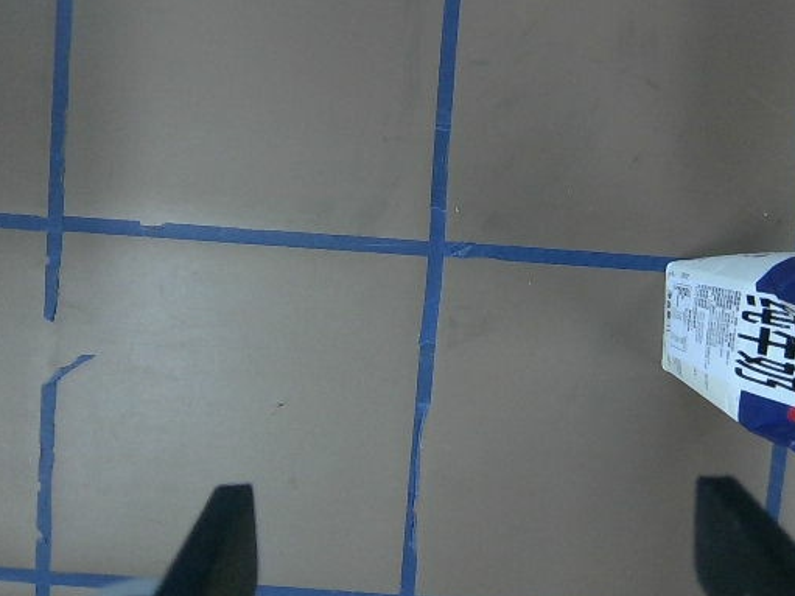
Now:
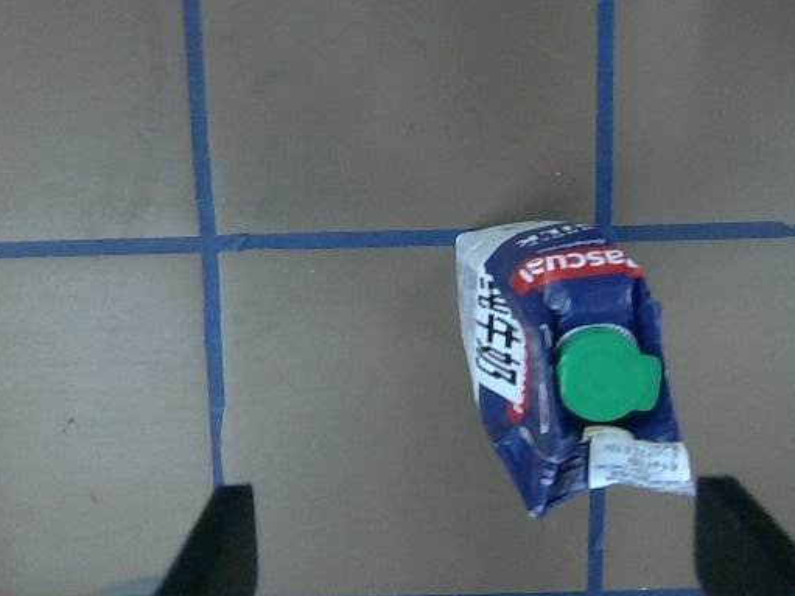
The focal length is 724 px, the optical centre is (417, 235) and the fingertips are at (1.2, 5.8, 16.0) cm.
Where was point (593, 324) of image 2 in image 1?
out of view
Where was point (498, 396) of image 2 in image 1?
[774, 402]
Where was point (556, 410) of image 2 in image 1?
out of view
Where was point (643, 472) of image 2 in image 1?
out of view
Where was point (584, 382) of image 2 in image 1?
out of view
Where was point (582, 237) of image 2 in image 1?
out of view
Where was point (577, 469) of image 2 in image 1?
out of view
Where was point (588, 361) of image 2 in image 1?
out of view
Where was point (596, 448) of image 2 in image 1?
out of view
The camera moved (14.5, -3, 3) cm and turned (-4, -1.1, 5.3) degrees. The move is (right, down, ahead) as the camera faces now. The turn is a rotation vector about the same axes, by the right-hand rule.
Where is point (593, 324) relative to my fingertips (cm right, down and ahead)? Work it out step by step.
Same point in image 1: out of view, so can't triangulate
Depth ≈ 25.7 cm
Right of the camera = (x − centre x) × depth ÷ focal length = (593 − 417) × 25.7 ÷ 724 = 6.2 cm
Down from the camera = (y − centre y) × depth ÷ focal length = (324 − 235) × 25.7 ÷ 724 = 3.2 cm
Offset = (right, down, depth) − fingertips = (6.2, 3.2, 25.7) − (1.2, 5.8, 16.0) = (5.0, -2.6, 9.7) cm
If I closed now, would that point be between the fingertips? no
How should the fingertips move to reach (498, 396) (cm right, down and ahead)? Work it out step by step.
Same point in image 1: (774, 402)
Lens distortion: small
Corrected for the turn = (774, 402) rotated by (4, 1.1, -5.3) degrees = (799, 317)
Disparity in x = 799 − 498 = 301 px
Pixels from centre = 799 − 417 = 382 px
Depth = (focal length × move right − pixels from centre × move ahead) ÷ disparity = (724 × 14.5 − 382 × 3) ÷ 301 = (10498 − 1146) ÷ 301 = 9352 ÷ 301 = 31.1 cm
Right of the camera = (x − centre x) × depth ÷ focal length = (498 − 417) × 31.1 ÷ 724 = 3.5 cm
Down from the camera = (y − centre y) × depth ÷ focal length = (396 − 235) × 31.1 ÷ 724 = 6.9 cm
Offset = (right, down, depth) − fingertips = (3.5, 6.9, 31.1) − (1.2, 5.8, 16.0) = (2.3, 1.1, 15.1) cm
If I closed now, would that point be between the fingertips? no
